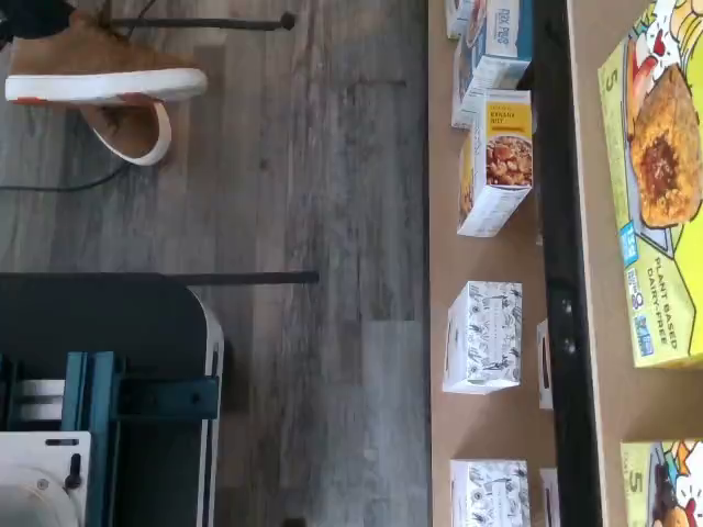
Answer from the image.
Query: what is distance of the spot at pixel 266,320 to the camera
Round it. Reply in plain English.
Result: Depth: 104 cm.
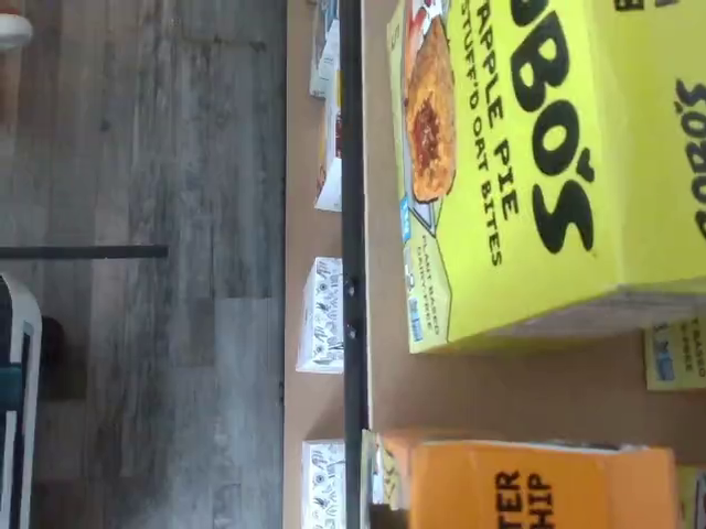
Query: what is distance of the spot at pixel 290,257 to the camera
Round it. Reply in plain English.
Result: Depth: 95 cm.
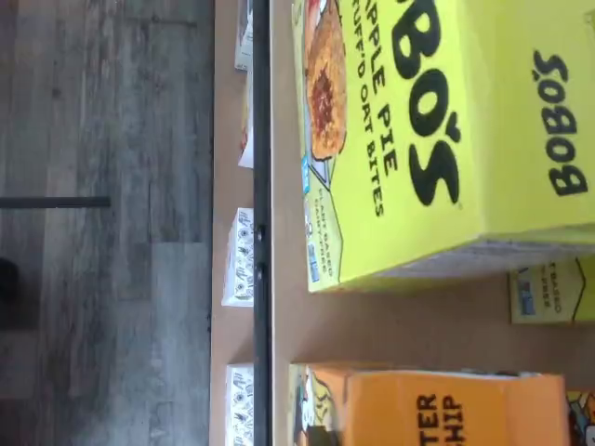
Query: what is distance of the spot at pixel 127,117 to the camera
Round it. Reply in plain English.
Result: Depth: 101 cm.
